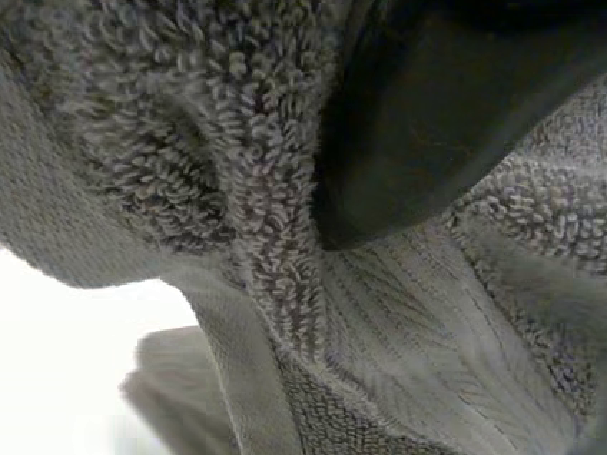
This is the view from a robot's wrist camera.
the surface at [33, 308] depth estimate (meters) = 0.46
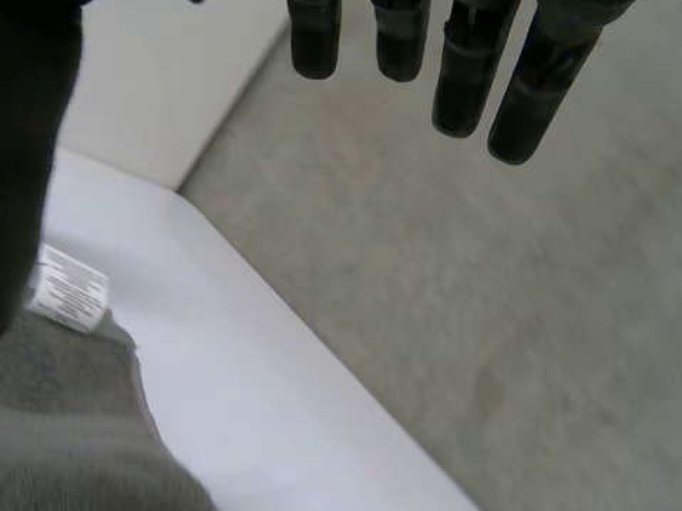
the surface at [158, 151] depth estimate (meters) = 0.88
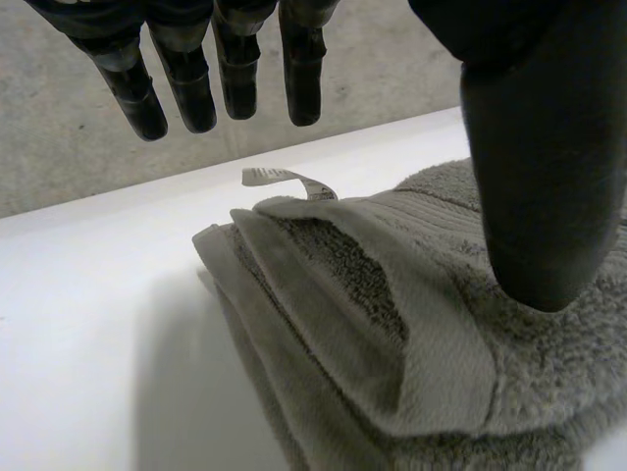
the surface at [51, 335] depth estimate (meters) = 0.24
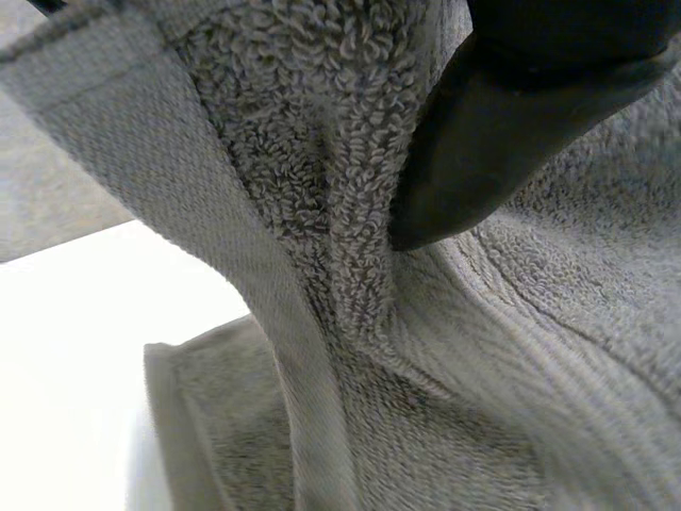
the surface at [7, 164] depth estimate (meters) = 0.49
